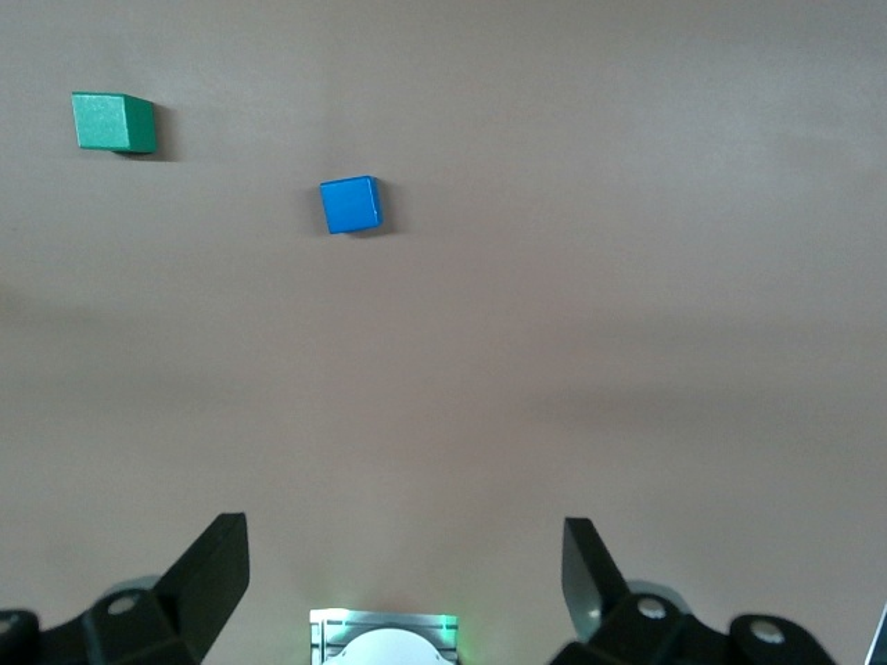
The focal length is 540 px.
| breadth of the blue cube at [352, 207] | 5.3 cm |
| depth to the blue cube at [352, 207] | 52.0 cm |
